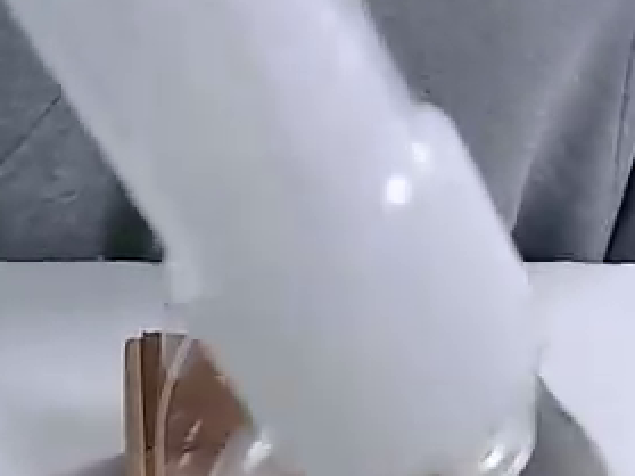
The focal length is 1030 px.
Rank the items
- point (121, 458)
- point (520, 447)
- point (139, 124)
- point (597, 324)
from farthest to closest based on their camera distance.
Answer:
point (597, 324) > point (121, 458) > point (520, 447) > point (139, 124)

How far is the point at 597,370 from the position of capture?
1.555 feet

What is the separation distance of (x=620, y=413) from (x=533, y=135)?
16.5 cm

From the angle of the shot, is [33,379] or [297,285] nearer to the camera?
[297,285]

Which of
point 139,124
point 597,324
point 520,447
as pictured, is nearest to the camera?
point 139,124

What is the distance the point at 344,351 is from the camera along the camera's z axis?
9.9 cm

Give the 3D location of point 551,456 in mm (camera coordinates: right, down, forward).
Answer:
(27, 25, 117)

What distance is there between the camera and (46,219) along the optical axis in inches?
19.32

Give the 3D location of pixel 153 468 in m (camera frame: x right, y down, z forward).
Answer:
(-0.061, 0.085, 0.376)

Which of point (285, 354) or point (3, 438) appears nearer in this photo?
point (285, 354)

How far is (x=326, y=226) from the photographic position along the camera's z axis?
0.093 meters

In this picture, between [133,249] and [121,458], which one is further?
[133,249]

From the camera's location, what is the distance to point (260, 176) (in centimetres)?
9.0

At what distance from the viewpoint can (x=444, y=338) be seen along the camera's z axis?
101mm

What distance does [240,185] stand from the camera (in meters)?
0.090

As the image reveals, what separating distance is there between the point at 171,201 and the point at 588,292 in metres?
0.475

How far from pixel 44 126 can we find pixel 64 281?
7.1 cm

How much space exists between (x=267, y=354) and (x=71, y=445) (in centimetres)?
30.7

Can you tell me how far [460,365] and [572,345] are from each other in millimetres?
405

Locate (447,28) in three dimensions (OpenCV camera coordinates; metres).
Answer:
(0.061, -0.098, 0.493)

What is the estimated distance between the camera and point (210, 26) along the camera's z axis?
0.275ft

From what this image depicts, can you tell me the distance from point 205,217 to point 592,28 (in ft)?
1.529

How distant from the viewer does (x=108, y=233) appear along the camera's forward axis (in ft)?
1.649
